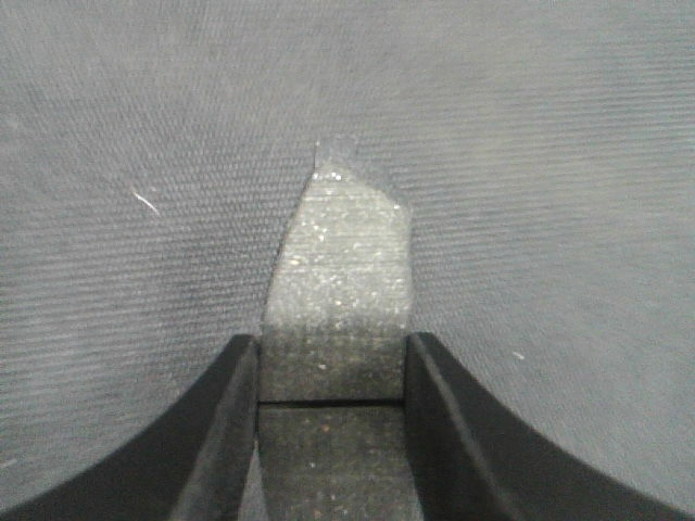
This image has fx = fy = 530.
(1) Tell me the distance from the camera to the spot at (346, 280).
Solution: 0.115 m
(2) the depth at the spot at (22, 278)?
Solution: 0.153 m
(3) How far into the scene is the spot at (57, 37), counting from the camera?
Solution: 0.158 m
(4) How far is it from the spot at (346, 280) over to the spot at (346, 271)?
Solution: 0.002 m
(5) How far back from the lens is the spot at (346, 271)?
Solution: 0.115 m
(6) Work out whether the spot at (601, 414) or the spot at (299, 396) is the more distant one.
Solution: the spot at (601, 414)
